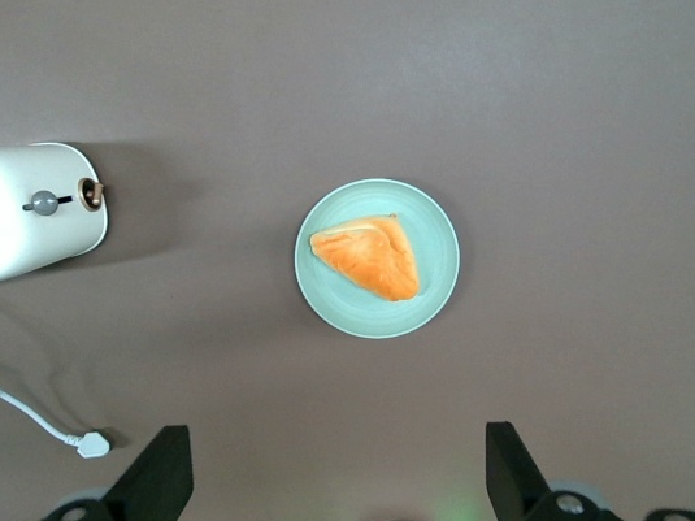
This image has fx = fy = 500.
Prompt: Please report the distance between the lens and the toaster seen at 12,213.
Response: 47.8 centimetres

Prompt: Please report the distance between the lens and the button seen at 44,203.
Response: 48.8 centimetres

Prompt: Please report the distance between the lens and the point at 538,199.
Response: 59.8 centimetres

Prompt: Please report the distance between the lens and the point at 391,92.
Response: 58.0 centimetres

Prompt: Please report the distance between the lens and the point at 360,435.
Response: 68.9 centimetres

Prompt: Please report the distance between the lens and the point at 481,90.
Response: 57.2 centimetres

